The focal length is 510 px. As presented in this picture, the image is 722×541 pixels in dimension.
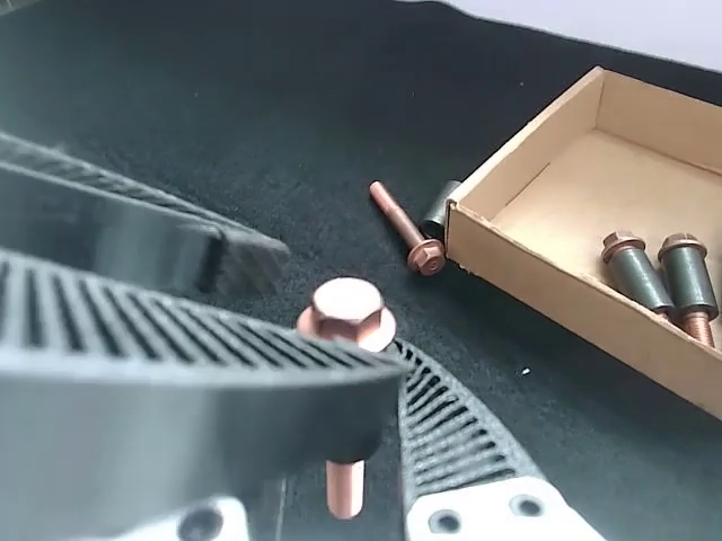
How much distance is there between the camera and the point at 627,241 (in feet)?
0.85

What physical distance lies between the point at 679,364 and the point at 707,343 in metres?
0.03

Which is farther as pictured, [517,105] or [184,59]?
[184,59]

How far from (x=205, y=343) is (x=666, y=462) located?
21.9cm

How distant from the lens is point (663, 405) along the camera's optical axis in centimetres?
22.9

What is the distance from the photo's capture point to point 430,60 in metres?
0.42

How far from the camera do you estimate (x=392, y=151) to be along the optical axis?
13.69 inches

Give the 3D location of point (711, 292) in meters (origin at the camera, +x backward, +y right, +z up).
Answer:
(-0.242, 0.168, -0.014)

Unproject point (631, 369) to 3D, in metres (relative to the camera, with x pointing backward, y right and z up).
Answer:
(-0.243, 0.130, -0.050)

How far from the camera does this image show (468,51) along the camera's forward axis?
422mm

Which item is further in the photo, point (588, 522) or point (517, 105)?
point (517, 105)

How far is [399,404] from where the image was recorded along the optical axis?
103 mm

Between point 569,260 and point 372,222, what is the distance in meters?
0.11

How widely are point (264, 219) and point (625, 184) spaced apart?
0.709ft

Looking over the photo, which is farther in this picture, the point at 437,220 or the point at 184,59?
the point at 184,59

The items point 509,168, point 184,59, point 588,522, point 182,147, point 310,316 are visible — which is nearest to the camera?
point 310,316

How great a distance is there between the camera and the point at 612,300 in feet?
0.72

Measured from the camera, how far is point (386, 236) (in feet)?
0.99

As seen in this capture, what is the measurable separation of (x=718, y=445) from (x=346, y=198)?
0.22 meters

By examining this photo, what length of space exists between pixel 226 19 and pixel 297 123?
197mm

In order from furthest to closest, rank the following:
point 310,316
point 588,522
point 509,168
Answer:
point 509,168 → point 588,522 → point 310,316

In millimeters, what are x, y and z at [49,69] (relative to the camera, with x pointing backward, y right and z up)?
(-458, -273, 174)

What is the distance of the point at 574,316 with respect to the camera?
24.4 cm
